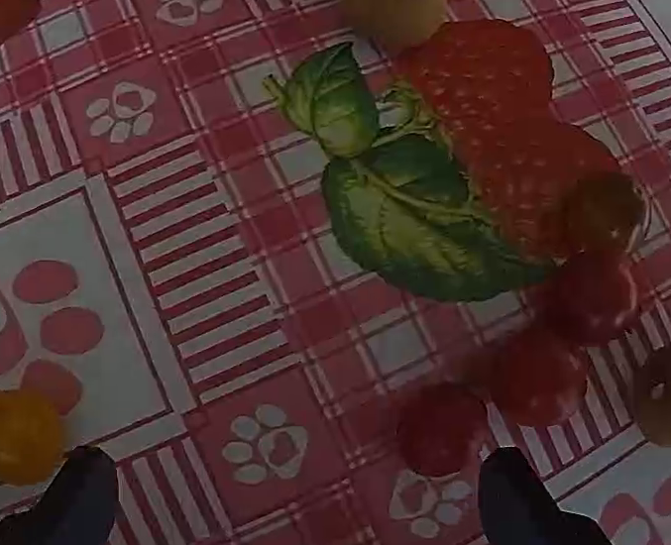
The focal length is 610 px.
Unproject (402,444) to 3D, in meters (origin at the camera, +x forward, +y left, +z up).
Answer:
(0.129, -0.015, -0.037)

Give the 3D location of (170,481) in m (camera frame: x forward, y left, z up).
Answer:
(0.131, 0.037, -0.048)

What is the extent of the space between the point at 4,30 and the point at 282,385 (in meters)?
0.134

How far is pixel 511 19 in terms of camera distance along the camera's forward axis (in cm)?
17.1

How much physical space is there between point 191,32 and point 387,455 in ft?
0.407

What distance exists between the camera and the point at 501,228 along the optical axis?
154 millimetres

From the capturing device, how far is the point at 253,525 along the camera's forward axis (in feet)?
0.428

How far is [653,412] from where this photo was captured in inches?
5.14

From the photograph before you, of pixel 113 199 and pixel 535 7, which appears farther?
pixel 535 7

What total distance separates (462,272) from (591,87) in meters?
0.075

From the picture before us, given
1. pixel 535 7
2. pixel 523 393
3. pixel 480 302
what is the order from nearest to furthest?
pixel 523 393 < pixel 480 302 < pixel 535 7

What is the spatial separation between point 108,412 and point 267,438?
3.8cm

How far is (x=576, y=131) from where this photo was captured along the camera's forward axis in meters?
0.164

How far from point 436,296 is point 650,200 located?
0.073 metres

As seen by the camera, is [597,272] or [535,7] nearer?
[597,272]

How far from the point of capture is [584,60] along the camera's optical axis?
170mm

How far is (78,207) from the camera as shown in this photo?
0.145m

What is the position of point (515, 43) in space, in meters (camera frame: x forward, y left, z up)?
(0.169, -0.055, 0.069)

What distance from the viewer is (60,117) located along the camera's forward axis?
15.1 centimetres

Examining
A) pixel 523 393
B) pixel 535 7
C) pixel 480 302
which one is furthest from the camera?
pixel 535 7

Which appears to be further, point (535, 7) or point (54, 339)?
point (535, 7)

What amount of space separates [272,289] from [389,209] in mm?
35

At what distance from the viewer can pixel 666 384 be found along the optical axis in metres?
0.130
